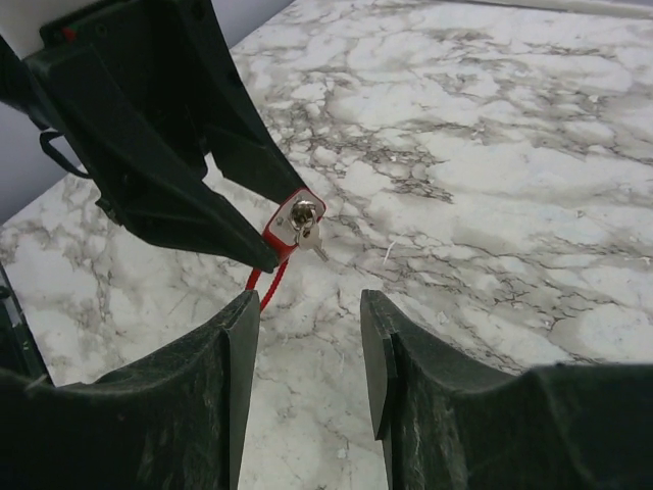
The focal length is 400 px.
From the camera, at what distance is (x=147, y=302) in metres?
0.415

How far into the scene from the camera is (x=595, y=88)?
40.5 centimetres

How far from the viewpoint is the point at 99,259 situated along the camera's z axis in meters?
0.482

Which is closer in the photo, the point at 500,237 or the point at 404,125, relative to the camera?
the point at 500,237

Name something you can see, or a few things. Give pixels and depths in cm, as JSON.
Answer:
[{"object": "key", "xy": [308, 232], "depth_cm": 19.3}]

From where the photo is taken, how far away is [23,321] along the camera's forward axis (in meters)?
0.456

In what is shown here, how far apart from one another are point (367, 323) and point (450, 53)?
504 millimetres

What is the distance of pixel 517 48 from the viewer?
1.574 ft

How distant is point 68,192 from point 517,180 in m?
0.612

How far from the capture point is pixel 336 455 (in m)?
0.275

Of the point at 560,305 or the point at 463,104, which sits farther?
the point at 463,104

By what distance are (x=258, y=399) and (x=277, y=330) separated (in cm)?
5.9

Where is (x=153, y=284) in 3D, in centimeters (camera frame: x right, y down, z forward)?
(-18.7, 4.0, 42.8)

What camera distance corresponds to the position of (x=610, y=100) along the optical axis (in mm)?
389

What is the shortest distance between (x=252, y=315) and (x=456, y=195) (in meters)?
0.295

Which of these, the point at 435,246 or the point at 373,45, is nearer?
the point at 435,246

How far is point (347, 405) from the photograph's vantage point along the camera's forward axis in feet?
0.961

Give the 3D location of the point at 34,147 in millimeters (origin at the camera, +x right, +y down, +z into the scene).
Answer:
(-458, -155, 618)
